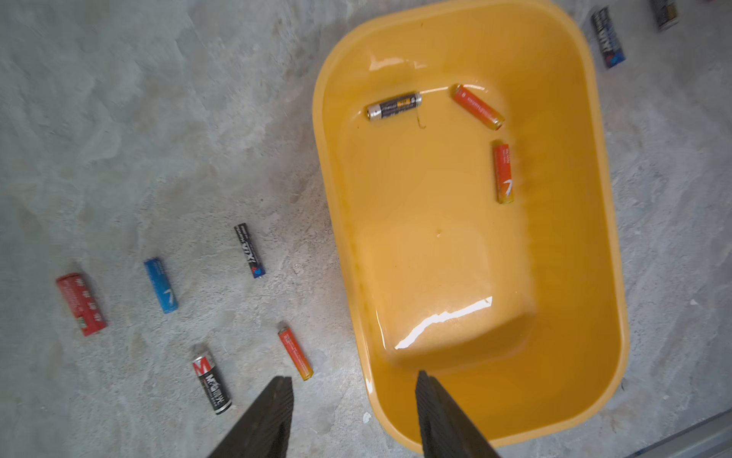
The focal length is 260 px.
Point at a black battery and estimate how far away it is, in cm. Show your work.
Pixel: (204, 366)
Edge pixels: (199, 355), (225, 410)
Size in pixels = √((225 - 199)² + (410 - 355)²) = 61 px
Real size ≈ 4.6 cm
Distance = focal length · real size / size in pixels = 260 · 4.6 / 61 = 19.6 cm
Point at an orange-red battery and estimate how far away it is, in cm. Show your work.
Pixel: (286, 334)
Edge pixels: (282, 328), (309, 378)
Size in pixels = √((309 - 282)² + (378 - 328)²) = 57 px
Real size ≈ 4.4 cm
Distance = focal length · real size / size in pixels = 260 · 4.4 / 57 = 20.1 cm
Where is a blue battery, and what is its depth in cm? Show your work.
Pixel: (153, 264)
Edge pixels: (151, 258), (171, 311)
Size in pixels = √((171 - 151)² + (311 - 258)²) = 57 px
Real size ≈ 4.2 cm
Distance = focal length · real size / size in pixels = 260 · 4.2 / 57 = 19.2 cm
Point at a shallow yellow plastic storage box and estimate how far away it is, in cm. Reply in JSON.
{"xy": [484, 288], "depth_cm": 21.3}
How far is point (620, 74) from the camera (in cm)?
21.0
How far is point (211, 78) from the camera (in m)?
0.198
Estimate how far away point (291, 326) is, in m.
0.212
